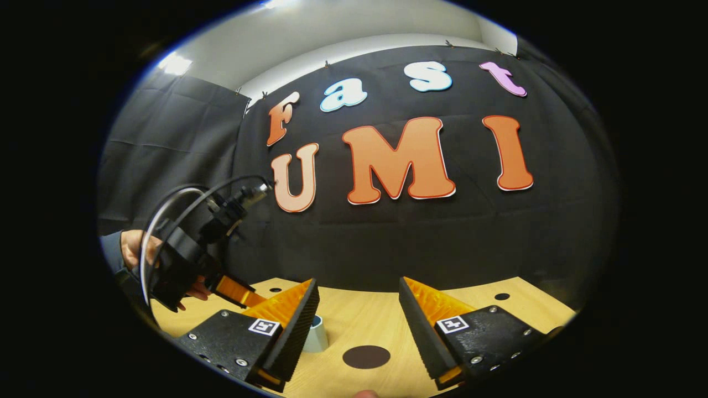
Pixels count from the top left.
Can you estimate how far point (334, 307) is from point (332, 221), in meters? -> Somewhere around 0.352 meters.
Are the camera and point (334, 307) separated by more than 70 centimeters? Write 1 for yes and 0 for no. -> 0
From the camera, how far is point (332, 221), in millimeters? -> That's 651 millimeters.
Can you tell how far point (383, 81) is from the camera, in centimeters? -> Maybe 54.7 centimeters.
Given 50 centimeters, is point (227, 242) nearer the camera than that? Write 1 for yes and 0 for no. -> 0
